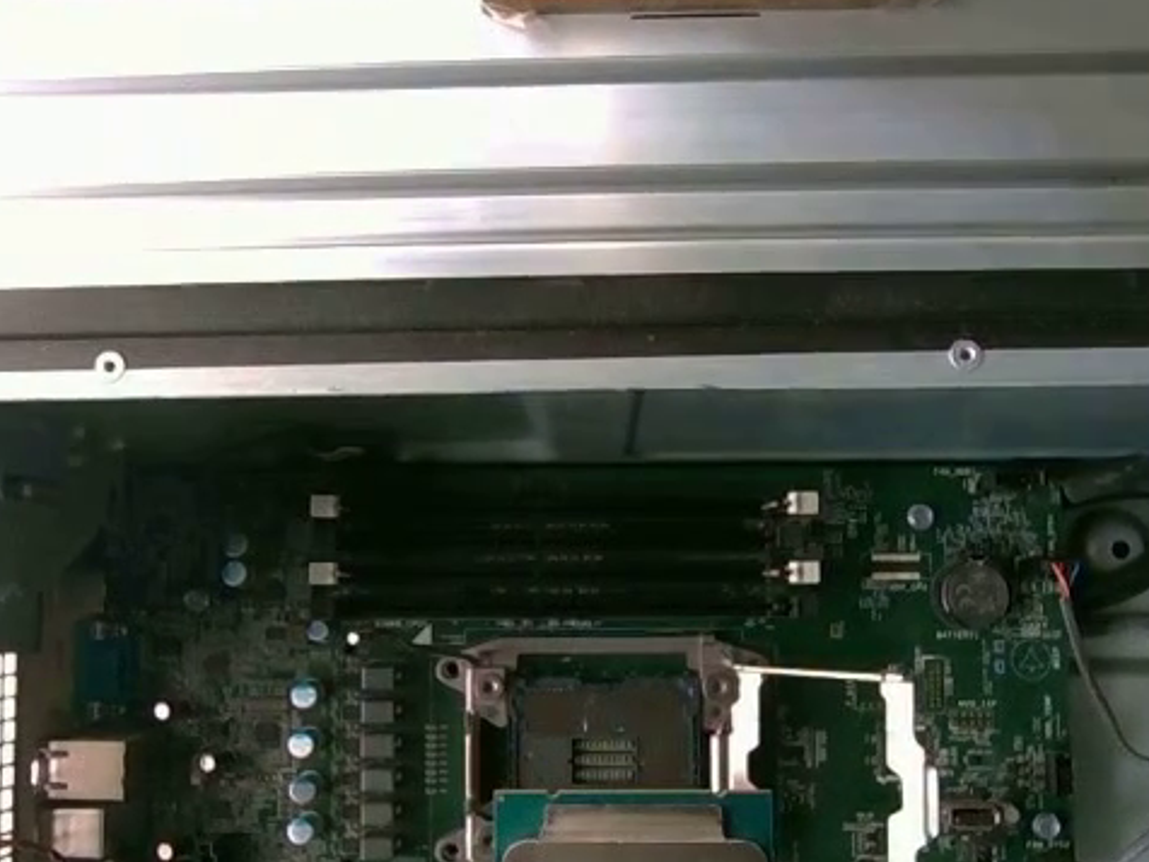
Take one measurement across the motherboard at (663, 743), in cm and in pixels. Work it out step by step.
Real size ≈ 28.2 cm
Endpoints: (126, 741), (1067, 745)
Size in the image = √((1067 − 126)² + (745 − 741)²) = 941 px
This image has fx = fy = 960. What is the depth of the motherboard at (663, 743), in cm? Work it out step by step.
Distance from the camera = focal length × real size ÷ size in the image = 960 × 28.2 ÷ 941 = 28.8 cm
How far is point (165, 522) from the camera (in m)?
0.304
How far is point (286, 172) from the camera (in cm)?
32.7
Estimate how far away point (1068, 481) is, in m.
0.288
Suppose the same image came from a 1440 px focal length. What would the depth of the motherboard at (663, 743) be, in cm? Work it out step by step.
Distance from the camera = focal length × real size ÷ size in the image = 1440 × 28.2 ÷ 941 = 43.2 cm
